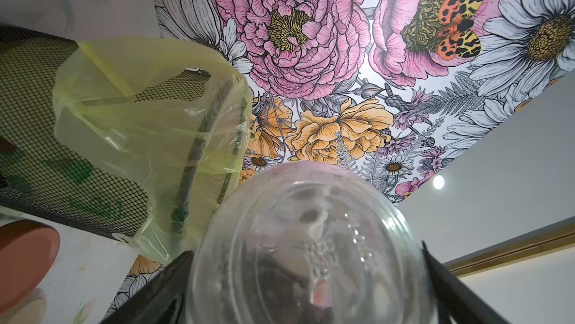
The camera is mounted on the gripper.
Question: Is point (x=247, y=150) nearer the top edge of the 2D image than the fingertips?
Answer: Yes.

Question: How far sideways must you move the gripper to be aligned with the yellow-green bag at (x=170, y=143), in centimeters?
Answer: 11.0 centimetres to the left, roughly.

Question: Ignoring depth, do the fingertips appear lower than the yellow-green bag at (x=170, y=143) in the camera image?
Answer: Yes.

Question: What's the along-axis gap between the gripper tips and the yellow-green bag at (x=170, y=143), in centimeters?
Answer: 9.6 centimetres more.

